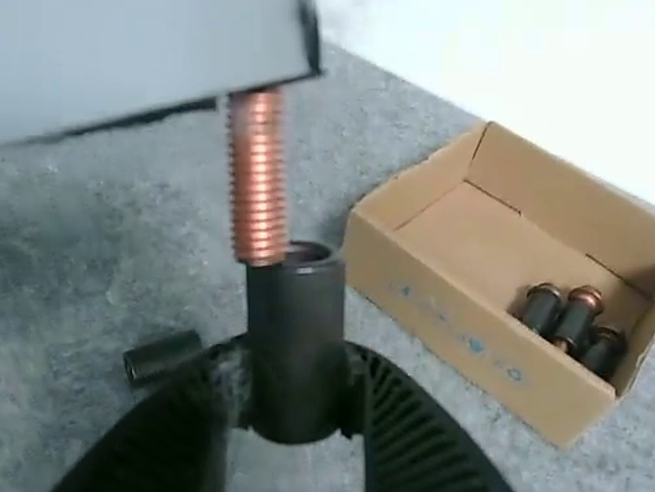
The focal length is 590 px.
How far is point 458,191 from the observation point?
1.374ft

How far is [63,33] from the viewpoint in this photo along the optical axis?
0.202 ft

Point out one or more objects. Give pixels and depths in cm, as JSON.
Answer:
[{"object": "loose black sleeve", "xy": [162, 357], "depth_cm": 27.4}]

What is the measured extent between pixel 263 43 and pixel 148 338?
227mm

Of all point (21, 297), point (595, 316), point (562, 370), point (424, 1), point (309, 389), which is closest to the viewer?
point (309, 389)

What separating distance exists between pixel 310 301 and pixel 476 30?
16.81 inches

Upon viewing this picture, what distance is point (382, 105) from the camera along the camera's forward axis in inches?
19.42

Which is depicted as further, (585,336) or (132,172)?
(132,172)

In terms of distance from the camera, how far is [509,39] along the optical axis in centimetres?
46.5

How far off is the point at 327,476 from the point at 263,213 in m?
0.182

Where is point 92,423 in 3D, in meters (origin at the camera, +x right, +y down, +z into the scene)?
(-0.101, 0.076, 0.255)

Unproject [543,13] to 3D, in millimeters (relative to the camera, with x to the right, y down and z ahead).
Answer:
(162, -174, 442)

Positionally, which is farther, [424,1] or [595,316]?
[424,1]

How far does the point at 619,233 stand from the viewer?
1.213 feet

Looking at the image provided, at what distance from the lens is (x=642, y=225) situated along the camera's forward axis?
1.174ft

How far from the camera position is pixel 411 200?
36.9 centimetres

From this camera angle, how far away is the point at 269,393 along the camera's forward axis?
0.114 metres

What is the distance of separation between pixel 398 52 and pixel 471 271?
0.818 ft
